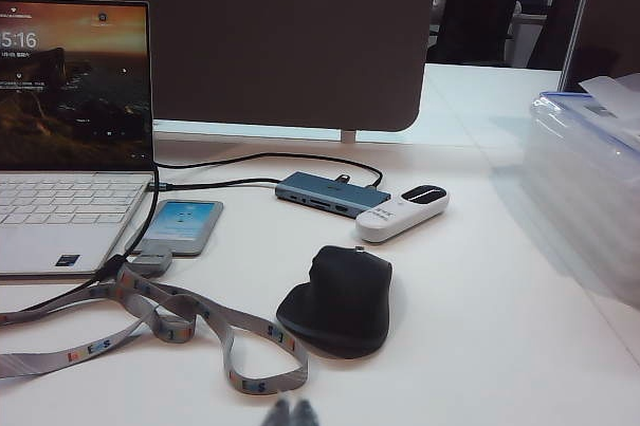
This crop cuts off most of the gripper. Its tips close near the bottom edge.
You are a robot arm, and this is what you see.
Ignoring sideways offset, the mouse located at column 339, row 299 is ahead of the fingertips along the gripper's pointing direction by 7.6 inches.
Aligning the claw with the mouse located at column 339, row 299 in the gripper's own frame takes 0.3 inches right and 5.5 inches down.
